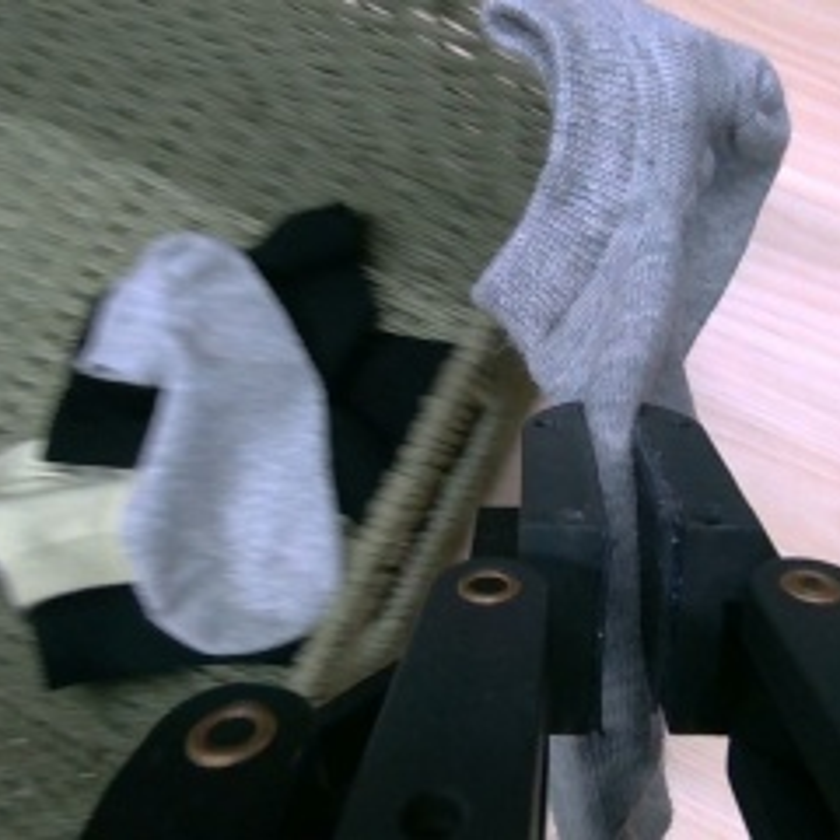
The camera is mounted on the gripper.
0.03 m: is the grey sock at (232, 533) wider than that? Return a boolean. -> True
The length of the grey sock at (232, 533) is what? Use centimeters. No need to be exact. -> Estimated 14 cm.
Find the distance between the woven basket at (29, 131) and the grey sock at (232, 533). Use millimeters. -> Approximately 211 mm.
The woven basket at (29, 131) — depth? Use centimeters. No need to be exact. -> The camera is 32 cm from the woven basket at (29, 131).
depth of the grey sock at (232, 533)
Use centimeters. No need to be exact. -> I'd say 25 cm.
